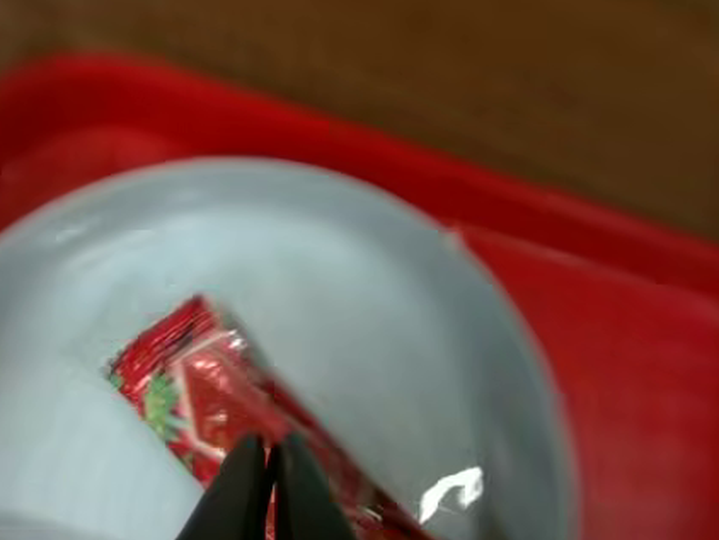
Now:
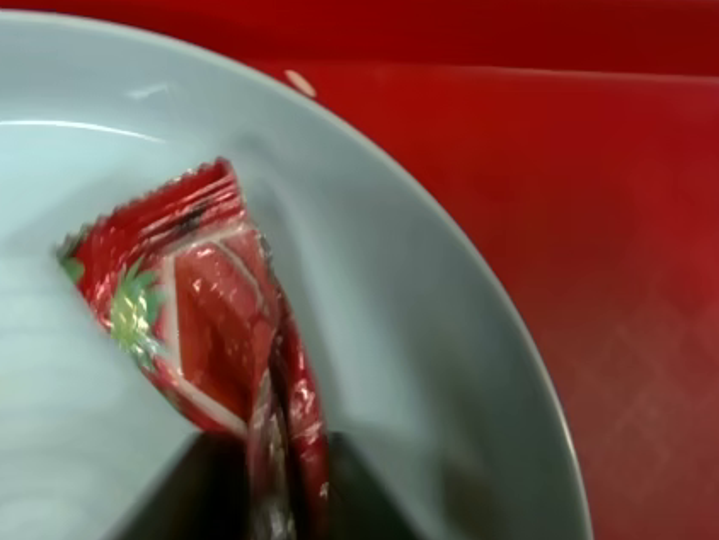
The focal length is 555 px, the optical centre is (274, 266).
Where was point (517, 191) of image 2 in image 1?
[566, 336]
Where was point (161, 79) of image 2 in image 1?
[402, 232]
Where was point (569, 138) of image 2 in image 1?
[604, 311]
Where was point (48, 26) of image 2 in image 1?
[356, 192]
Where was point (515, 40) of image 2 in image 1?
[588, 244]
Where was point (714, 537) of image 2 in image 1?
out of view
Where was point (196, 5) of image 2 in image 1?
[417, 184]
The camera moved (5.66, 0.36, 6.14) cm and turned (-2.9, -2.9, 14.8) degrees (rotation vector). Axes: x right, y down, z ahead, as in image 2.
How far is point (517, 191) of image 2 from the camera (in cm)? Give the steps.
Match in image 1: (566, 336)
Lens distortion: small
With the camera's turn undone = (566, 336) rotated by (2.9, 2.9, -14.8) degrees = (607, 227)
Parallax in x = 607 - 517 = 90 px
Pixels from centre = 607 - 274 = 333 px
Depth = (focal length * move right - pixels from centre * move ahead) / parallax = (555 * 5.66 - 333 * 6.14) / 90 = (3141.3 - 2044.62) / 90 = 1096.68 / 90 = 12.2 cm
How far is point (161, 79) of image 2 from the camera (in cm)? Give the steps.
Match in image 1: (402, 232)
Lens distortion: small
With the camera's turn undone = (402, 232) rotated by (2.9, 2.9, -14.8) degrees = (416, 168)
Parallax in x = 416 - 161 = 255 px
Pixels from centre = 416 - 274 = 142 px
Depth = (focal length * move right - pixels from centre * move ahead) / parallax = (555 * 5.66 - 142 * 6.14) / 255 = (3141.3 - 871.88) / 255 = 2269.42 / 255 = 8.9 cm
